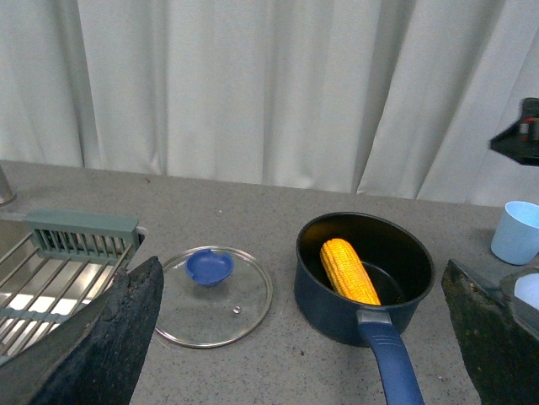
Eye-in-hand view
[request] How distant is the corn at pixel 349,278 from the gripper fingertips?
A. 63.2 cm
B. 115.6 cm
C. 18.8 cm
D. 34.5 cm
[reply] D
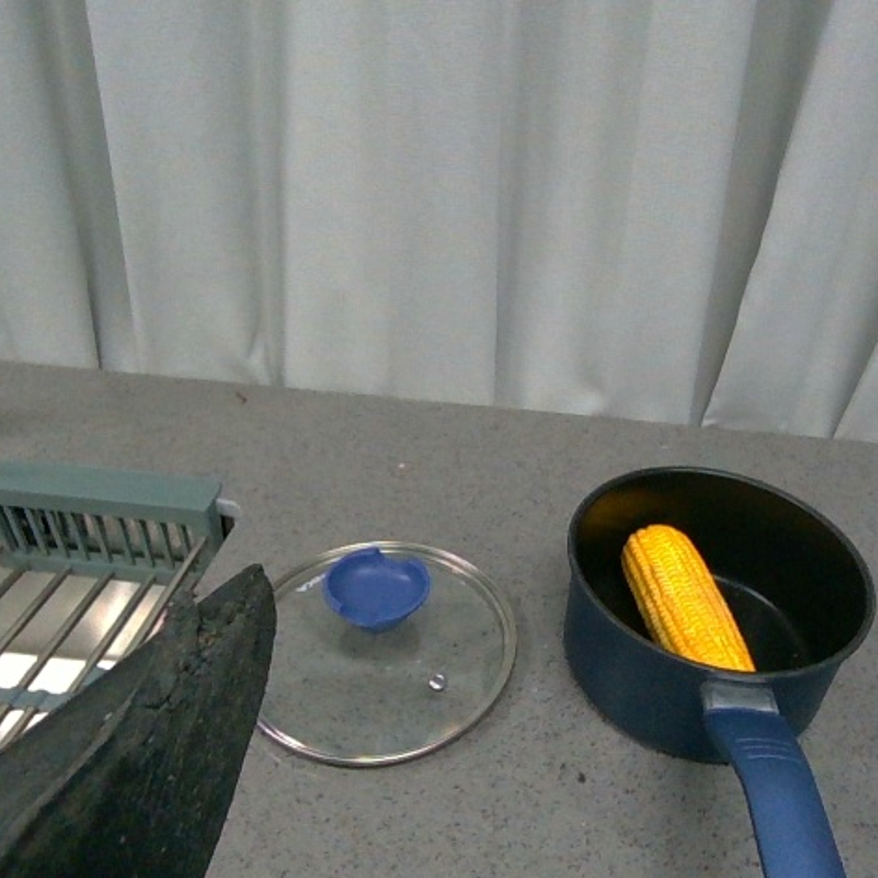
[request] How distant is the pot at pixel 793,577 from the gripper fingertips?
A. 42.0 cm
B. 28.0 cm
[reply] A
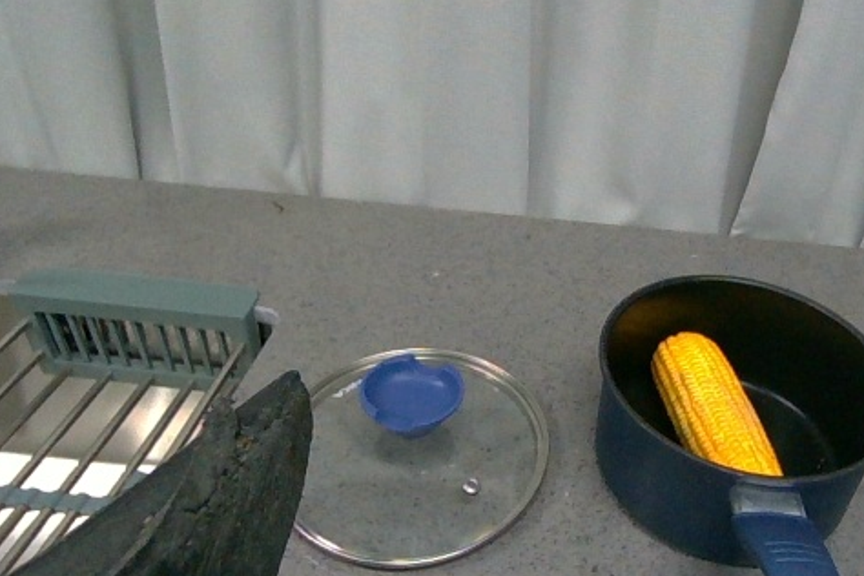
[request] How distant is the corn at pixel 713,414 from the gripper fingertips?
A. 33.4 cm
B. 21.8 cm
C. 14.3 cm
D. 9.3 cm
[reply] A
